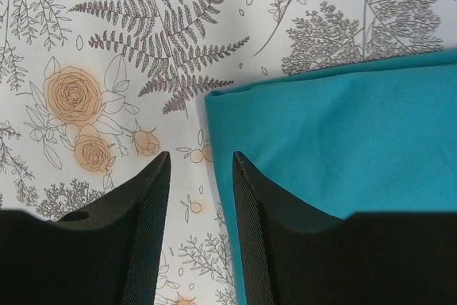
When the fabric located at <68, 43> is dragged toward the photo's centre, which side of it trails, right or left? Return JSON.
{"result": "left"}

In the picture, is moving to the teal cloth located at <355, 137> from the centre a move away from or towards the left edge? Return JSON.
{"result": "away from"}

